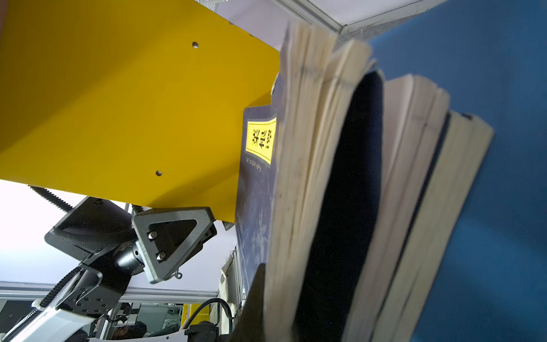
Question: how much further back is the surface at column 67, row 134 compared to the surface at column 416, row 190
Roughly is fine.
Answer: 102 millimeters

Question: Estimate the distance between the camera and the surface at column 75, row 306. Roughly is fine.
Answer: 258 millimeters

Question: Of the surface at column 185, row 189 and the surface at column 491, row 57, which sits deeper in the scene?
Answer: the surface at column 185, row 189

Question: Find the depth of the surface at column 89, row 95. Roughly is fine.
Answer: 170 millimeters

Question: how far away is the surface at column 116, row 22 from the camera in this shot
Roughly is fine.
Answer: 169 millimeters

